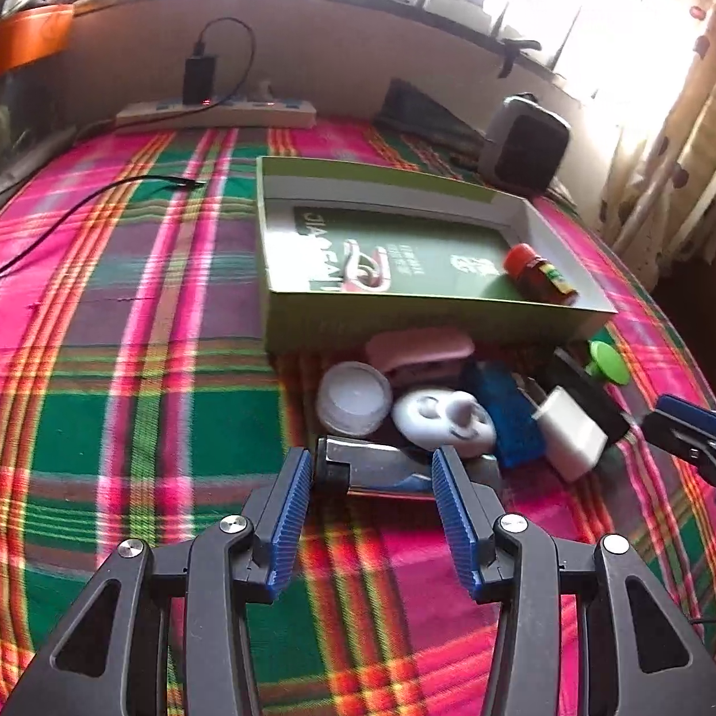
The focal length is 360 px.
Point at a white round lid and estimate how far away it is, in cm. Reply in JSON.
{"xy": [353, 397], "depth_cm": 13.4}
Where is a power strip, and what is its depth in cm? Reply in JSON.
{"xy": [215, 111], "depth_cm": 31.3}
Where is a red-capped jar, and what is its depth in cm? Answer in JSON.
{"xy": [540, 272], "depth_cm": 22.0}
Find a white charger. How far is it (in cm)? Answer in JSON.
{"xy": [571, 433], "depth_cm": 15.0}
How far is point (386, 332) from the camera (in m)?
0.155
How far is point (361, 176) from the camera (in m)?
0.238
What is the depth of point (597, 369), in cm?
18.0
